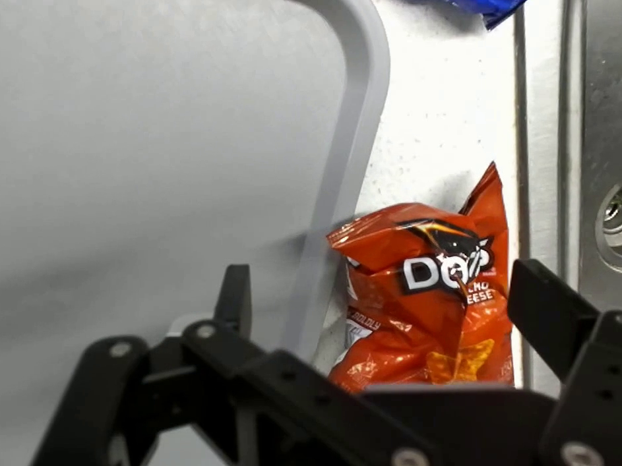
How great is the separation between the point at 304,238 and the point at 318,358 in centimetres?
8.7

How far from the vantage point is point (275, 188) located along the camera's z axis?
281 millimetres

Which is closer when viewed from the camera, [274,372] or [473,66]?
[274,372]

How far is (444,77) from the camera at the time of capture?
0.937 ft

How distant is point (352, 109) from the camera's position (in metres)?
0.27

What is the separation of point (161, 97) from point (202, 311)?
128 millimetres

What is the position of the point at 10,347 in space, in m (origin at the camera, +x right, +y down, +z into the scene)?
(-0.176, 0.067, 0.275)

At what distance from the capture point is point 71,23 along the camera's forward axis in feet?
0.77

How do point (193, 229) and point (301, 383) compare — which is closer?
point (301, 383)

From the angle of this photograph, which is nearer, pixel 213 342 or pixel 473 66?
pixel 213 342

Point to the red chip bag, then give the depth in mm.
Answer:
(425, 291), 252 mm

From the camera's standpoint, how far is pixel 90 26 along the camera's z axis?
0.23 m

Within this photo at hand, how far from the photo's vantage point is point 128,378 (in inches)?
3.77

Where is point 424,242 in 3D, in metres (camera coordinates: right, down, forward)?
(0.058, 0.005, 0.248)

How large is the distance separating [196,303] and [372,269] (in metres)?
0.11

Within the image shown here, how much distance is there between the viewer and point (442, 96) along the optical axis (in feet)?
0.95

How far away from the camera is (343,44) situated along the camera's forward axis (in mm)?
263

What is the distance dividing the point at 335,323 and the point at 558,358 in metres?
0.19
